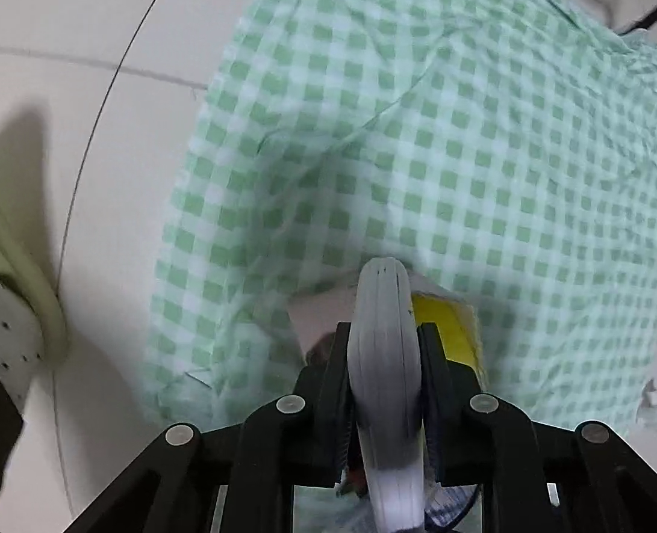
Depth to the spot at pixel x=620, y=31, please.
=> 250 millimetres
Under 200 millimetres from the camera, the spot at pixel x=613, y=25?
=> no
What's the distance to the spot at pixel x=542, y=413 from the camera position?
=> 306 millimetres
